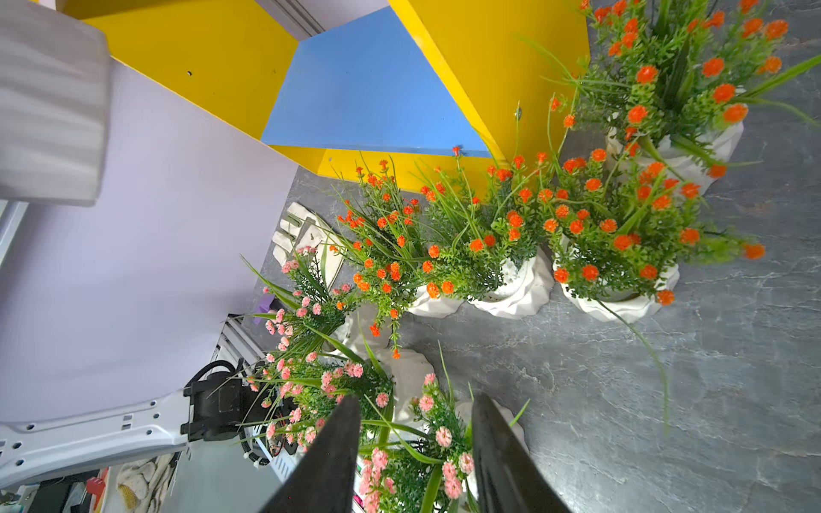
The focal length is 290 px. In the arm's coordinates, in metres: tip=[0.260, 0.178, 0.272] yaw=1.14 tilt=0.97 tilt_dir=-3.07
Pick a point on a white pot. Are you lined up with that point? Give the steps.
White pot: pixel (517, 300)
Spot straight below the gripper: (557, 379)
Gap right in the picture ~ -0.011 m
Gap up in the picture ~ 0.065 m
Picture right, in the arm's axes = (cos(yaw), sin(yaw)) = (cos(1.14), sin(1.14)) = (0.418, 0.909)
Picture up, in the arm's axes = (-sin(yaw), cos(yaw)) = (-0.909, 0.418)
Move = gap right * picture right + gap up * picture up = -0.011 * (0.418, 0.909) + 0.065 * (-0.909, 0.418) = (-0.064, 0.017) m
Target = tip + move = (0.260, 0.178) + (-0.064, 0.017) = (0.196, 0.195) m
Distance to move = sqrt((-0.064)**2 + 0.017**2) = 0.066 m
Lined up (within 0.02 m)? 0.066 >= 0.02, so no
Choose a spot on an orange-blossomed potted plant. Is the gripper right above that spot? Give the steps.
Orange-blossomed potted plant: pixel (685, 65)
Spot straight below the gripper: (557, 379)
Gap right in the picture ~ 0.120 m
Gap up in the picture ~ 0.170 m
Picture right, in the arm's axes = (cos(yaw), sin(yaw)) = (cos(1.14), sin(1.14)) = (0.418, 0.909)
Picture up, in the arm's axes = (-sin(yaw), cos(yaw)) = (-0.909, 0.418)
Move = gap right * picture right + gap up * picture up = 0.120 * (0.418, 0.909) + 0.170 * (-0.909, 0.418) = (-0.104, 0.180) m
Target = tip + move = (0.260, 0.178) + (-0.104, 0.180) = (0.156, 0.358) m
Distance to move = sqrt((-0.104)**2 + 0.180**2) = 0.208 m
Lined up (within 0.02 m)? 0.208 >= 0.02, so no
